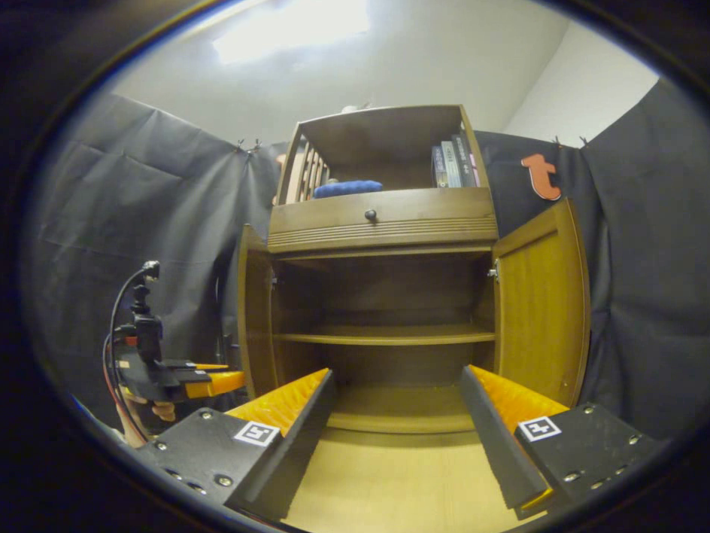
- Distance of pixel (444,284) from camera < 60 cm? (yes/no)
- no
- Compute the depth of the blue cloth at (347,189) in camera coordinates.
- It's 58.7 cm away.
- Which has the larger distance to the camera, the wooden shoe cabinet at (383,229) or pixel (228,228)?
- The farther one is pixel (228,228).
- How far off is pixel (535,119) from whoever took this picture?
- 130.2 cm, roughly.
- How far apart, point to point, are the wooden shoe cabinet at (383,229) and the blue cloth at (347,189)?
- That's roughly 17.3 cm.
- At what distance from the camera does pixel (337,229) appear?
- 54.1 cm from the camera.
